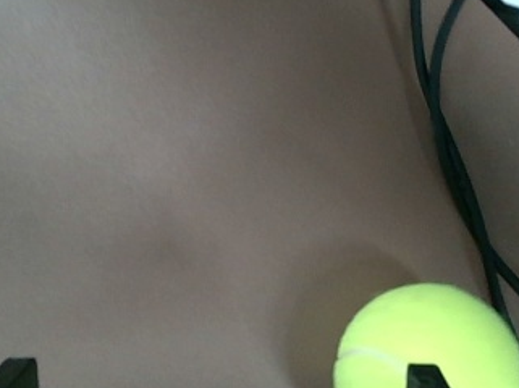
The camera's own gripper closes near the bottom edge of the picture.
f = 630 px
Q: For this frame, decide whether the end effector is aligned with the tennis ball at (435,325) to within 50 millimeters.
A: no
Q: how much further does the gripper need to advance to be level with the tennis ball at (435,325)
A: I'd say 39 millimeters.
